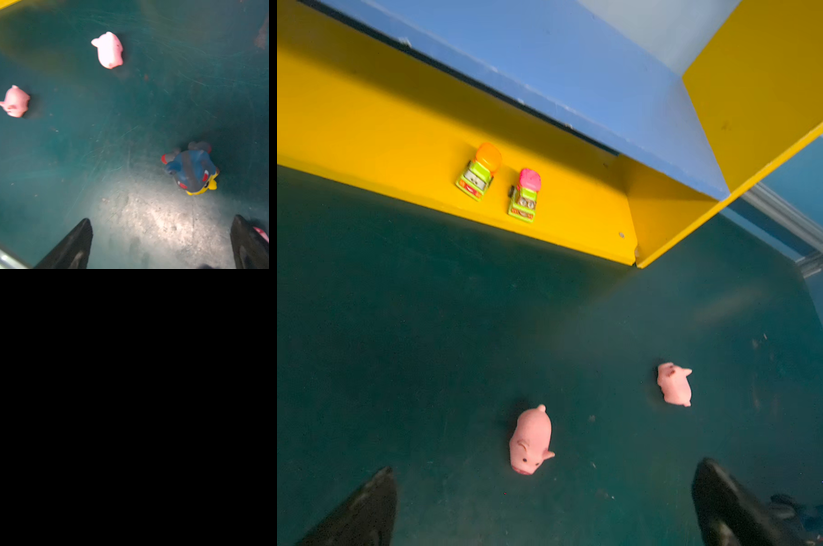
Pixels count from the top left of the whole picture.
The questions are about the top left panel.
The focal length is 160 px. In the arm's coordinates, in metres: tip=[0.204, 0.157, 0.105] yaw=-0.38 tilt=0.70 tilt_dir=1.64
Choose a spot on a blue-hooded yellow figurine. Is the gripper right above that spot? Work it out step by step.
Blue-hooded yellow figurine: pixel (192, 169)
Spot straight below the gripper: (185, 193)
Offset right in the picture ~ 0.019 m
Offset up in the picture ~ 0.029 m
Picture right, in the arm's axes = (cos(yaw), sin(yaw)) = (cos(-0.38), sin(-0.38)) = (0.929, -0.371)
Picture up, in the arm's axes = (-sin(yaw), cos(yaw)) = (0.371, 0.929)
Move = offset right * picture right + offset up * picture up = 0.019 * (0.929, -0.371) + 0.029 * (0.371, 0.929) = (0.028, 0.020) m
Goal = tip + move = (0.204, 0.157) + (0.028, 0.020) = (0.232, 0.177) m
Distance to move = sqrt(0.028**2 + 0.020**2) = 0.034 m
Lined up (within 0.02 m)? 0.034 >= 0.02, so no
